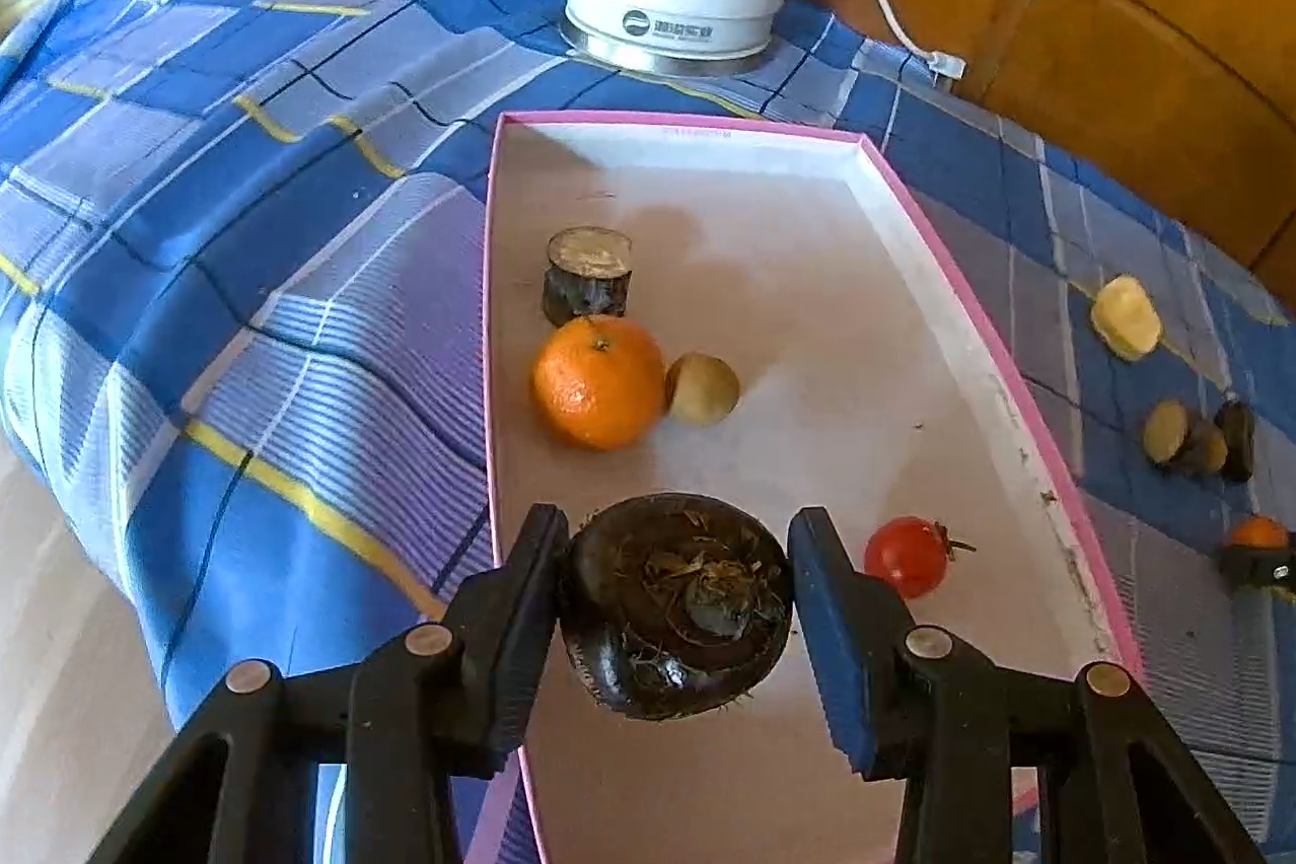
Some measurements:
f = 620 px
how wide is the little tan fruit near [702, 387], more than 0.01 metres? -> yes
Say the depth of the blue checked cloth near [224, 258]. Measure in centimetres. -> Roughly 19.6 centimetres from the viewpoint.
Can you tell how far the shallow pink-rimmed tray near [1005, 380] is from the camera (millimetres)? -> Close to 216 millimetres.
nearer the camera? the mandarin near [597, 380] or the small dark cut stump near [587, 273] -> Looks like the mandarin.
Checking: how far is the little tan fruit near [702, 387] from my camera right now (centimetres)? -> Close to 19.4 centimetres.
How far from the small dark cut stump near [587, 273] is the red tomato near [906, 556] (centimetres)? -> Best guess: 13.7 centimetres.
